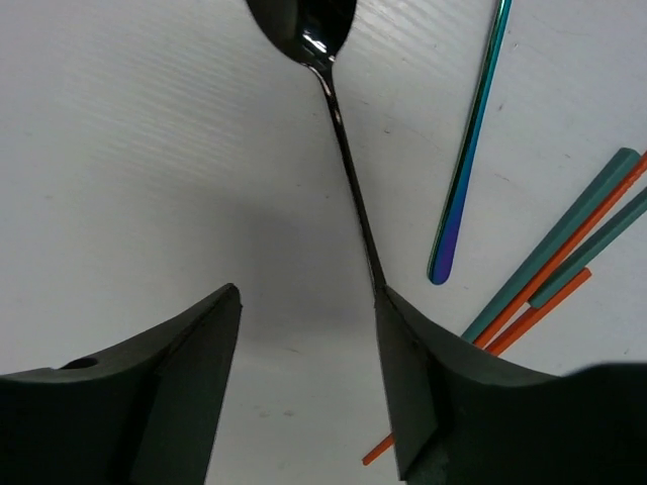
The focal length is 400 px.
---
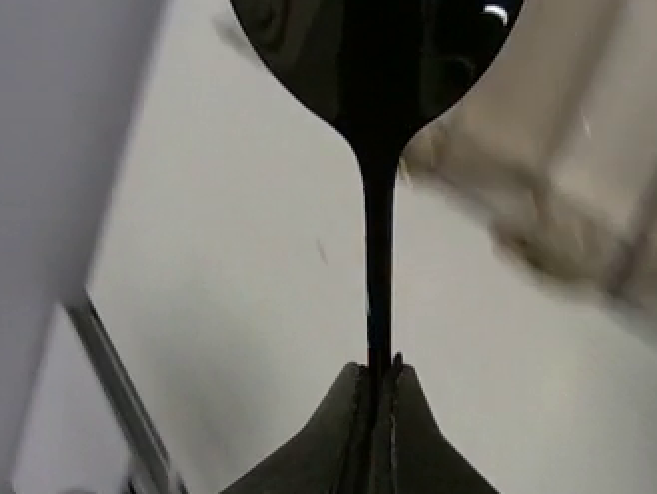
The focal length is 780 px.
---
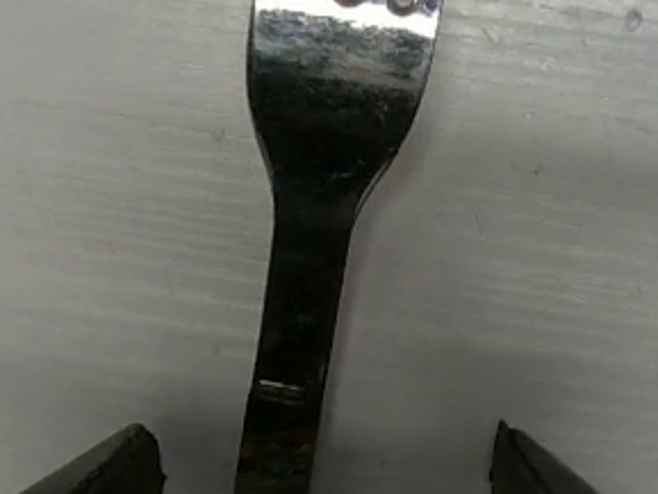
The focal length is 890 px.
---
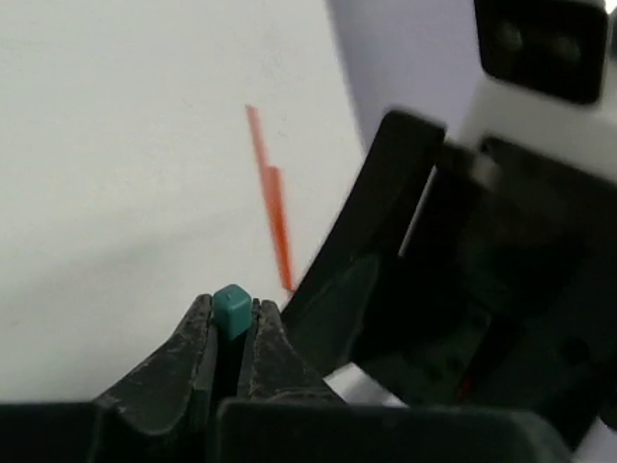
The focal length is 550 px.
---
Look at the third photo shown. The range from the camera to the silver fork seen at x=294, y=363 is 14.1 centimetres.
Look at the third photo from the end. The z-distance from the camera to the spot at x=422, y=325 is 34.5 centimetres.
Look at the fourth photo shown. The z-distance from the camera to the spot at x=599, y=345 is 15.7 centimetres.
